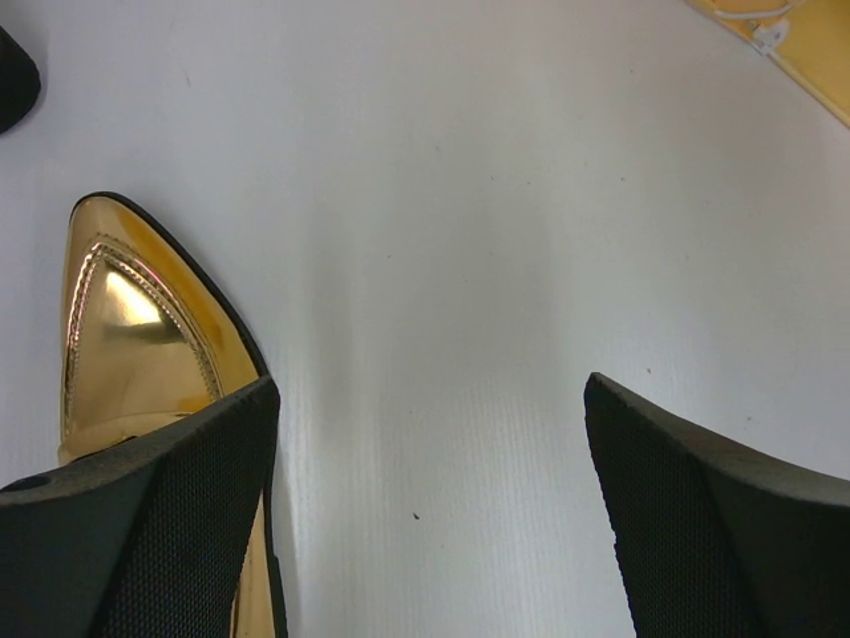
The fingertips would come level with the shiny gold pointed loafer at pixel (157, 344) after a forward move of 8 centimeters.
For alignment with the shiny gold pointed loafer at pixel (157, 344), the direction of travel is left.
